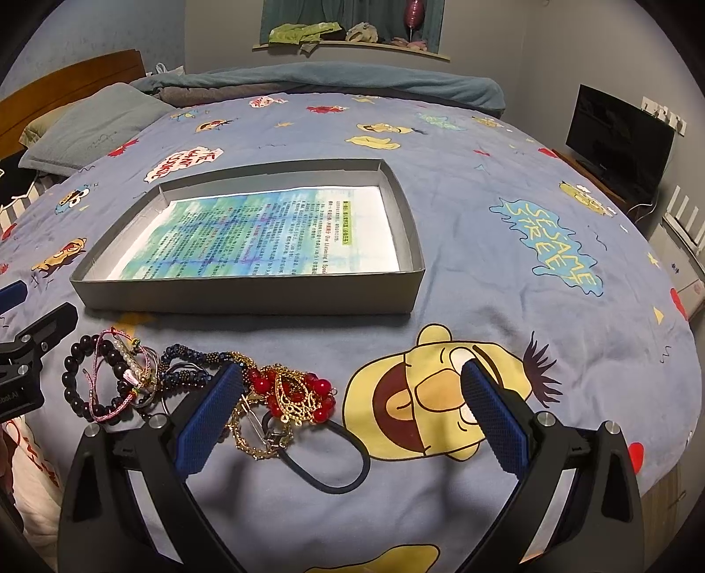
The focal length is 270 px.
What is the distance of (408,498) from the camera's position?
109 millimetres

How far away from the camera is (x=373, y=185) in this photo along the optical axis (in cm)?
29.3

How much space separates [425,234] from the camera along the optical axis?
0.238m

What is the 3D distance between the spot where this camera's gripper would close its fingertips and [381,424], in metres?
0.041

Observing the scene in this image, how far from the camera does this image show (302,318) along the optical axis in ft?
0.555

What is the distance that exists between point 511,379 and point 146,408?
25.2 cm

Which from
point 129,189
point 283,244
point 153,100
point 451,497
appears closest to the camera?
point 451,497

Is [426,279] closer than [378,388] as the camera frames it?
No

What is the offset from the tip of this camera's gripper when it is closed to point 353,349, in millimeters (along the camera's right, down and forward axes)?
(1, -1, 30)

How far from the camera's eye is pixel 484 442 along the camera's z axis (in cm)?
12.3

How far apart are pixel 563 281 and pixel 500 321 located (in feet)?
0.399

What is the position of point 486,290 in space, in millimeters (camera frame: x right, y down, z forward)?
(103, 1, 185)

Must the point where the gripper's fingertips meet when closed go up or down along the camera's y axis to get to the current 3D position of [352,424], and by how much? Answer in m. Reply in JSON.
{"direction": "down", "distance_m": 0.037}

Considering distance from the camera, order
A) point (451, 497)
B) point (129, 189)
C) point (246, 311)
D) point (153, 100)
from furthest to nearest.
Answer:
point (153, 100) → point (129, 189) → point (246, 311) → point (451, 497)

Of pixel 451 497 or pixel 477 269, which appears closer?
pixel 451 497

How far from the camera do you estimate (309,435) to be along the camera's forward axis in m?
0.133

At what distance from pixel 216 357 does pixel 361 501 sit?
0.400 feet

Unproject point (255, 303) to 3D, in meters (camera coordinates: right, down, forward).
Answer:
(-0.057, 0.008, 0.159)

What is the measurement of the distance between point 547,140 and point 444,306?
6.571ft

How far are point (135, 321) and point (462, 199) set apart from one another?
361 millimetres

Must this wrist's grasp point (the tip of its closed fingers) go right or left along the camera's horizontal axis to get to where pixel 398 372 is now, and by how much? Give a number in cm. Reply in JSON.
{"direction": "right", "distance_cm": 2.8}

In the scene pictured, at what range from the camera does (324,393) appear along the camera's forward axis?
0.443ft

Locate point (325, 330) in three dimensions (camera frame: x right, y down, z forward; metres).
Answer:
(-0.014, 0.025, 0.165)

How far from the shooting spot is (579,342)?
0.168 meters

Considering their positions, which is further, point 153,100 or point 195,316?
point 153,100

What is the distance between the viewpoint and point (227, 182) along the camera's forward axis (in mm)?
284

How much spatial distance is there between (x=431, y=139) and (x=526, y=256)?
0.384 m
